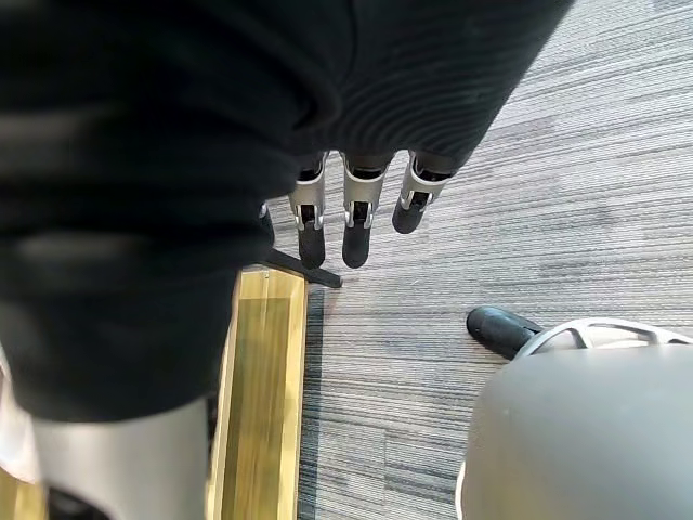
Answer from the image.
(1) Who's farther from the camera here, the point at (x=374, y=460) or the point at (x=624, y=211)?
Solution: The point at (x=374, y=460).
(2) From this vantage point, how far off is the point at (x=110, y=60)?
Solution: 35 mm.
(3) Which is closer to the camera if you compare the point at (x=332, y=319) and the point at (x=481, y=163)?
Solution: The point at (x=481, y=163).
